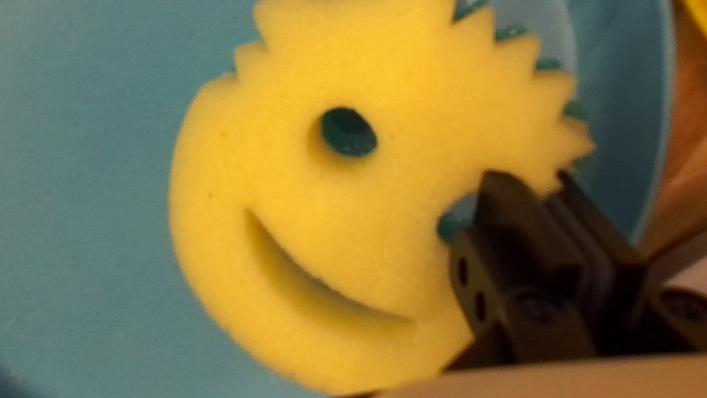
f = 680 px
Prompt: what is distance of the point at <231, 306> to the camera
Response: Approx. 0.167m

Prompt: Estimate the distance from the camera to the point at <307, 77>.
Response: Approx. 0.153m

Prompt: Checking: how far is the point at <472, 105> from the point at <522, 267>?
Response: Approx. 0.038m

